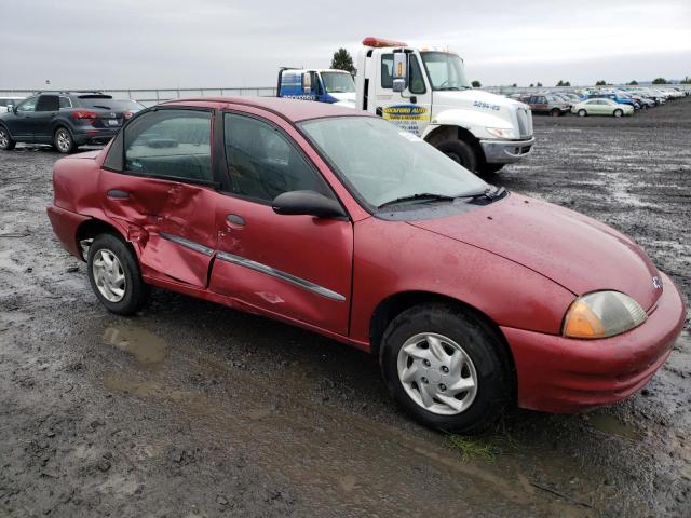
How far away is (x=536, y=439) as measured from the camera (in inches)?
115

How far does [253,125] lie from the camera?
3562 millimetres

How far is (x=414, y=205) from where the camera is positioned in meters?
3.19

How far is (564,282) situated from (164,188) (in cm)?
265

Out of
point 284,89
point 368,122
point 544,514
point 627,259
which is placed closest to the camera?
point 544,514

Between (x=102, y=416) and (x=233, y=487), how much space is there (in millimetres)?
1010

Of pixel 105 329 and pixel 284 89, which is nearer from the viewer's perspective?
pixel 105 329

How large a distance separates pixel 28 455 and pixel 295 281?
5.22 ft

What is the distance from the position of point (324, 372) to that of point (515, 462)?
4.30 feet

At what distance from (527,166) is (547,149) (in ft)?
15.5

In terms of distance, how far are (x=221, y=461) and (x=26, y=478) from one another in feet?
2.90

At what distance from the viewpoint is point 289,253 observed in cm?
321

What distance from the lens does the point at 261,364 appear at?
3.68m

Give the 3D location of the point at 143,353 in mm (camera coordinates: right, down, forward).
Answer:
(-1378, 643, 3818)

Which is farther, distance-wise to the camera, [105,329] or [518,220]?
[105,329]

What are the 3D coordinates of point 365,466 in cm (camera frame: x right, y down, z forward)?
(10, 100, 270)

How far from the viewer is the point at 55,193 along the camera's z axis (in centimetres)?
461

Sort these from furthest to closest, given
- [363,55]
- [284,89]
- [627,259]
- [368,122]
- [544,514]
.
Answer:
[284,89] > [363,55] > [368,122] > [627,259] > [544,514]

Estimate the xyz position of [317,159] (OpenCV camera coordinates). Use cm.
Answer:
(-16, -57, 322)

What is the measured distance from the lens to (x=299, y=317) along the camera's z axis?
3285mm

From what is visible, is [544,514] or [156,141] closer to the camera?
[544,514]

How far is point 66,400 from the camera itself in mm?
3234

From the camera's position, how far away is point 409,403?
9.73 feet
